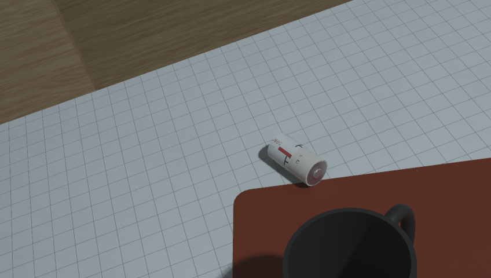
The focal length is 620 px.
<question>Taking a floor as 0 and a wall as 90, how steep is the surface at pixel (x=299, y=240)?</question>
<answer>89 deg</answer>
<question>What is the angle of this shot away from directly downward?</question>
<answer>45 deg</answer>
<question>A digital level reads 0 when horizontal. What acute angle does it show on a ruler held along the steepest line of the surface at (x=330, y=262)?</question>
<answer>90 deg</answer>
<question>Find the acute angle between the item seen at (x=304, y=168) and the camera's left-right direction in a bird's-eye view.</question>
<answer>50 deg</answer>
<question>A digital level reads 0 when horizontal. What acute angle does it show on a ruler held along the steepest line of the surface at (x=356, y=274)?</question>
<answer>90 deg</answer>
